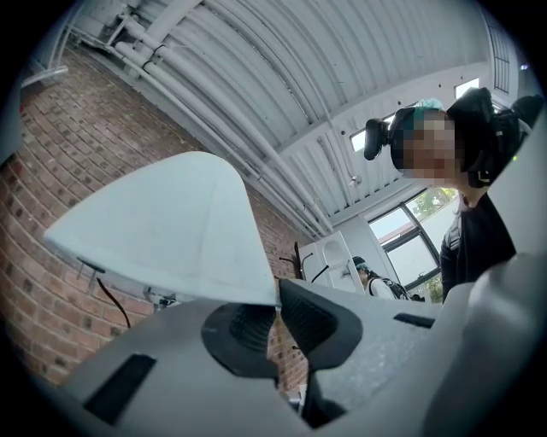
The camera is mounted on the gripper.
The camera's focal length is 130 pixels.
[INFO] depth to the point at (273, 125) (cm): 130.5
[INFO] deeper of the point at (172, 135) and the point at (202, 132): point at (202, 132)
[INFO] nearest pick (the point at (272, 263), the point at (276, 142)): point at (272, 263)
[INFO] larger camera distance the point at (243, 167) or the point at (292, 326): point at (243, 167)
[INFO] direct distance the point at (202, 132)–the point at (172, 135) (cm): 33.3
